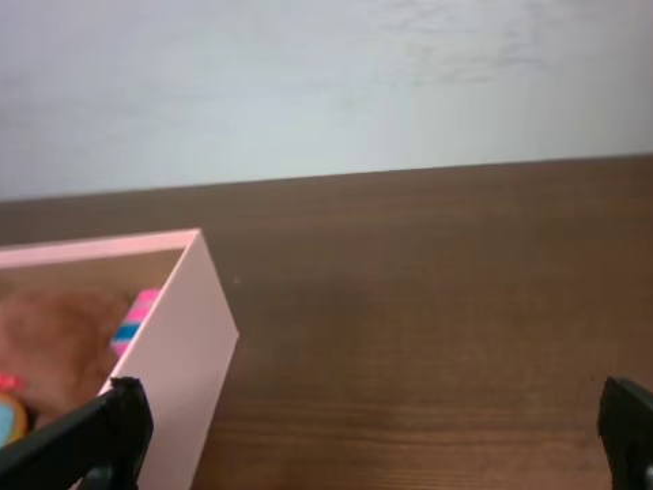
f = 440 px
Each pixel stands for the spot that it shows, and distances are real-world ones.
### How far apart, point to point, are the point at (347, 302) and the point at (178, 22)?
412 mm

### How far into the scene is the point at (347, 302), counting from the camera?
385 mm

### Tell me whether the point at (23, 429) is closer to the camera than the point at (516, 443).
No

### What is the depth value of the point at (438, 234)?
454 mm

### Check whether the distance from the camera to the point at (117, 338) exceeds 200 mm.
Yes

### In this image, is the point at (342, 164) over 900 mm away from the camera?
No

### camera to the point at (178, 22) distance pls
551 mm

